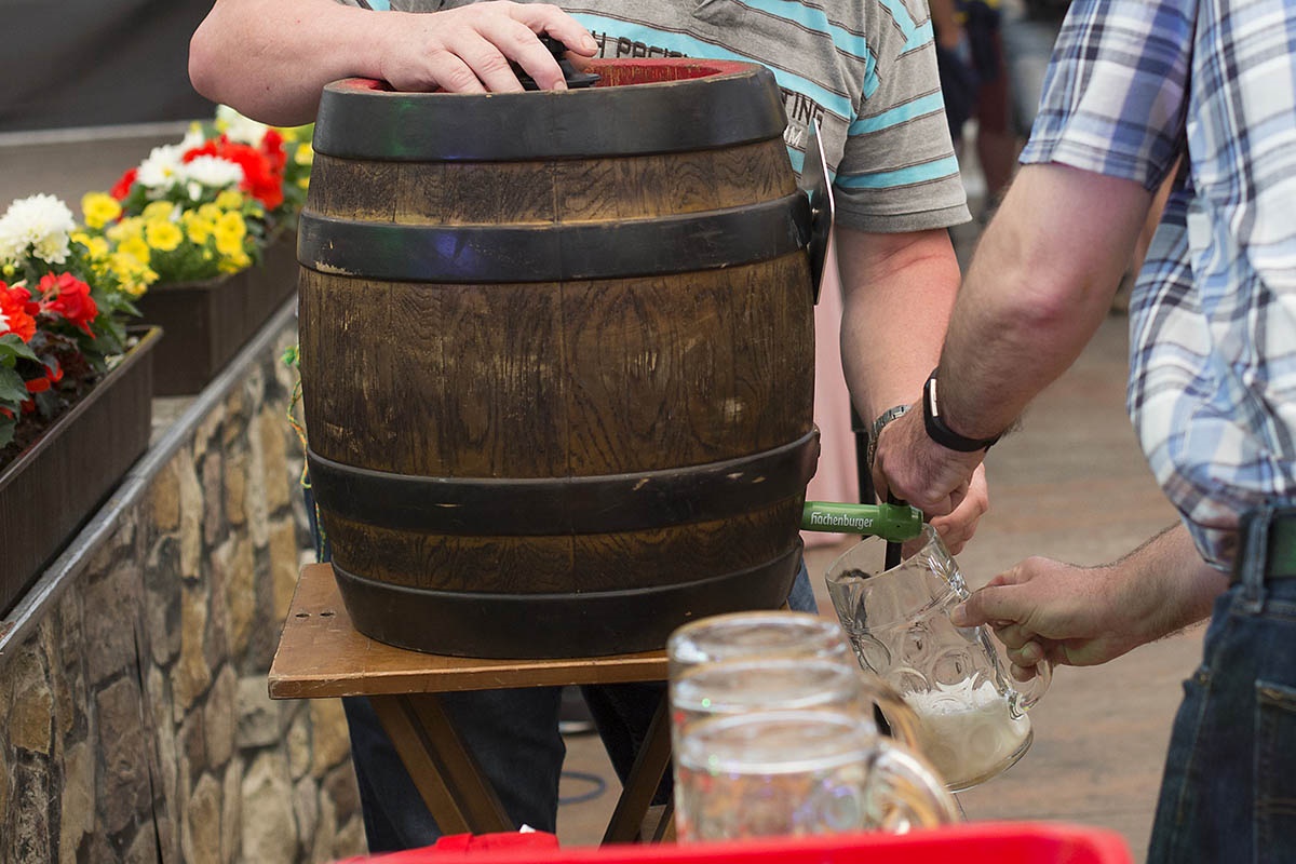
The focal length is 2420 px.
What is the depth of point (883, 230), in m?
2.290
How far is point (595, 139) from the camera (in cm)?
177.6
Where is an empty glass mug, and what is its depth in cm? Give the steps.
Location: (799, 779)
Endpoints: (678, 771), (950, 794)
Span in the image = √((950 − 678)² + (794 − 771)²) = 273 px
True span ≈ 15.7 cm
Depth = focal length × true span / span in the image = 2420 × 15.7 / 273 = 139.2 cm
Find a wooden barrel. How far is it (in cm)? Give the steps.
Location: (557, 361)
Endpoints: (531, 656), (598, 65)
Span in the image = √((598 − 531)² + (656 − 65)²) = 595 px
True span ≈ 44.9 cm
Depth = focal length × true span / span in the image = 2420 × 44.9 / 595 = 182.6 cm
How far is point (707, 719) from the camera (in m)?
1.396
